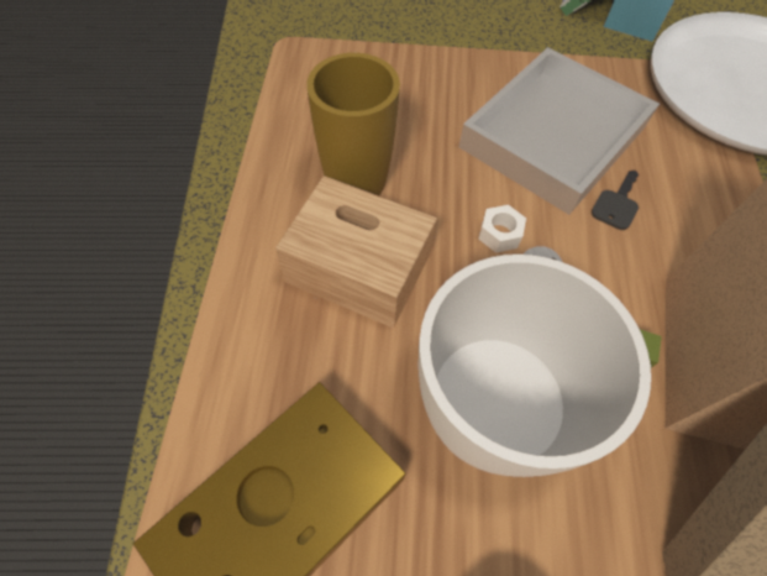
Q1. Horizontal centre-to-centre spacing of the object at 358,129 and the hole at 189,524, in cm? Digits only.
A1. 24

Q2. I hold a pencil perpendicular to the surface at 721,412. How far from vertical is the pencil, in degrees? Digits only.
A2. 90

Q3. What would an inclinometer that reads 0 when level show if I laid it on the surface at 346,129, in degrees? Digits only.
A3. 89

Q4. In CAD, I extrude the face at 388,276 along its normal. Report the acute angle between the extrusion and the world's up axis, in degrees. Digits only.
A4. 0

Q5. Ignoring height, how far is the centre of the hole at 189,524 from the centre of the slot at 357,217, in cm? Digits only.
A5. 18

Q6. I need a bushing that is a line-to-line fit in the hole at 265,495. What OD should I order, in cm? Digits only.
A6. 3

